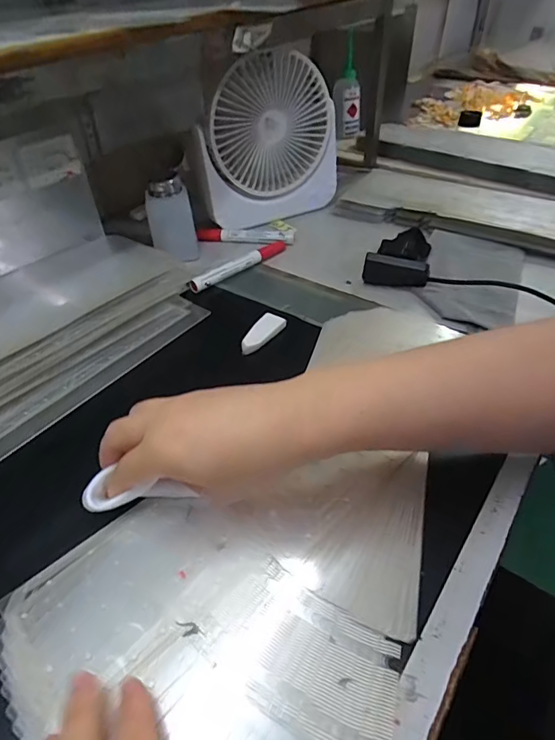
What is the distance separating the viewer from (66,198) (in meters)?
0.50

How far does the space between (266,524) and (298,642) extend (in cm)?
7.2

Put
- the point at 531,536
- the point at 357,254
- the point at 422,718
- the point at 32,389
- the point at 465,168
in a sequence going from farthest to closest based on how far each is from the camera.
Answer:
the point at 531,536 → the point at 465,168 → the point at 357,254 → the point at 32,389 → the point at 422,718

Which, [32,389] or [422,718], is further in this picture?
[32,389]

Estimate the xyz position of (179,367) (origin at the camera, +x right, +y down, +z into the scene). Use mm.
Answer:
(-129, -3, 600)

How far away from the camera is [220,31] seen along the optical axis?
411 millimetres

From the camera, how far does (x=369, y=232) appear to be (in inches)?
24.38

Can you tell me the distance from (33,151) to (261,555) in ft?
1.45

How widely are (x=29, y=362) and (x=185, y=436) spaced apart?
0.659ft

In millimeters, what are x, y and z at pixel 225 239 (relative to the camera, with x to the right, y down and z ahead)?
(-71, -177, 622)

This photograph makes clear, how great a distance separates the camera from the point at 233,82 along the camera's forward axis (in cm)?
52.5

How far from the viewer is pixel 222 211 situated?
61.5 cm

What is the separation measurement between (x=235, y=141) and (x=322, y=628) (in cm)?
54.3

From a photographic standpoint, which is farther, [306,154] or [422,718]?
[306,154]

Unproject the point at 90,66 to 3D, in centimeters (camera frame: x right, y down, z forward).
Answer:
(-13.4, -21.9, 33.0)

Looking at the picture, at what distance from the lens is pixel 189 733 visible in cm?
22.2

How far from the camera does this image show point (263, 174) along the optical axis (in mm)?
626

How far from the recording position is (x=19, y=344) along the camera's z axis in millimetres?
479

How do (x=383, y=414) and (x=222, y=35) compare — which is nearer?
(x=383, y=414)

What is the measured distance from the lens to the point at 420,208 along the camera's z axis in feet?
2.07

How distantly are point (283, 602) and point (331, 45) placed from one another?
0.88 meters

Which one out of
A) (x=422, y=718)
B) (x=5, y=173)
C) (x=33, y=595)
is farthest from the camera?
(x=5, y=173)

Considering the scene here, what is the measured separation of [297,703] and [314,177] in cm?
60.4
